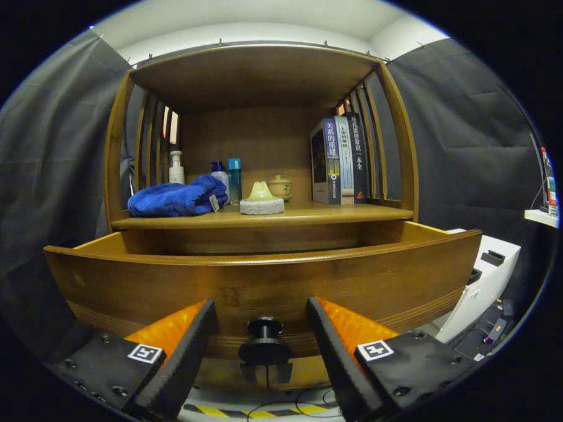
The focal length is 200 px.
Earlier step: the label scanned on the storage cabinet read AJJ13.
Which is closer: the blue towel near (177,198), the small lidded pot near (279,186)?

blue towel

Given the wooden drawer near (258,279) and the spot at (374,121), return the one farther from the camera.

spot at (374,121)

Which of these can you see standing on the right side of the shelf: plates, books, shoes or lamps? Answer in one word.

Books

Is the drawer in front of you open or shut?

The drawer is open.

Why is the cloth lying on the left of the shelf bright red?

The cloth on the left of the shelf is blue, not red.

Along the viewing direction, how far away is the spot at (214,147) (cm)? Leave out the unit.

63.1

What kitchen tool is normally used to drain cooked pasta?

A colander

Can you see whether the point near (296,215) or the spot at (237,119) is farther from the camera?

spot at (237,119)

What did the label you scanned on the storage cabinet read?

AJJ13

